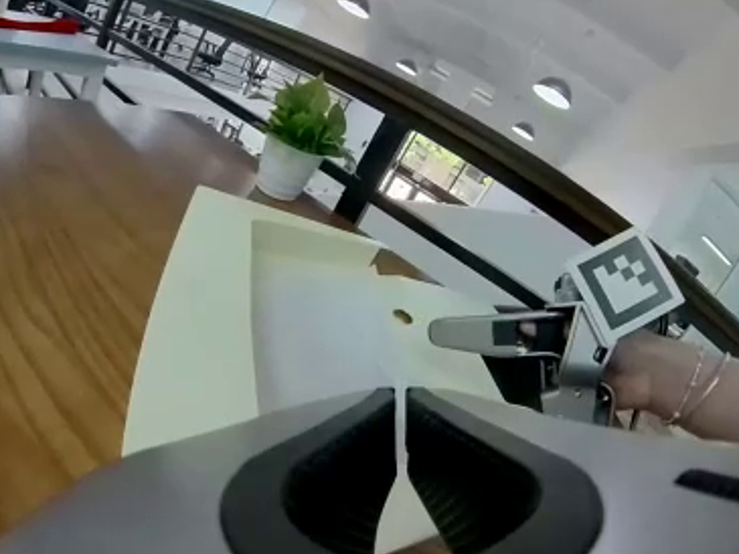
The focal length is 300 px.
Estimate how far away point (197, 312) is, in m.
0.16
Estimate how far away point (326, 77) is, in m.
0.59
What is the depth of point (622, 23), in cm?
245.8
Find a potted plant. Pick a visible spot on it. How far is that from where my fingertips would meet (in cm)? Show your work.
Where the fingertips would meet: at (420, 386), depth ≈ 11.0 cm
Potted plant: at (308, 124), depth ≈ 44.5 cm
Ahead = object depth − fingertip depth = 44.5 − 11.0 = 33.5 cm
Right of the fingertips ≈ -14.9 cm
Down from the fingertips ≈ -24.3 cm
Straight-line distance = √(ahead² + right² + down²) = √(33.5² + (-14.9)² + (-24.3)²) = 44.0 cm
